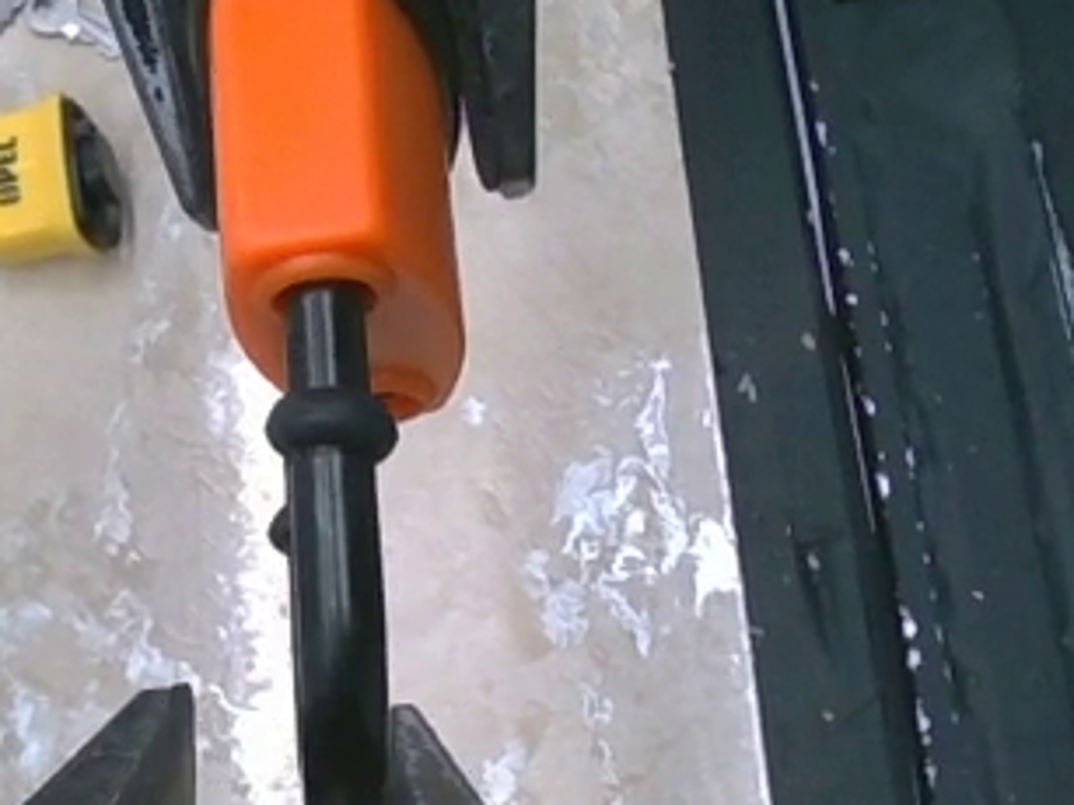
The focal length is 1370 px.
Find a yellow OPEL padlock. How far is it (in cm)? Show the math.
Location: (36, 162)
Opposite edges: (1, 117), (20, 260)
Apparent size = √((20 - 1)² + (260 - 117)²) = 144 px
Real size ≈ 4.5 cm
Depth = focal length · real size / apparent size = 1370 · 4.5 / 144 = 42.8 cm
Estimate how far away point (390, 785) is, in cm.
11.3
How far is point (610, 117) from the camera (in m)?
0.431
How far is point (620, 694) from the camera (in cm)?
38.0
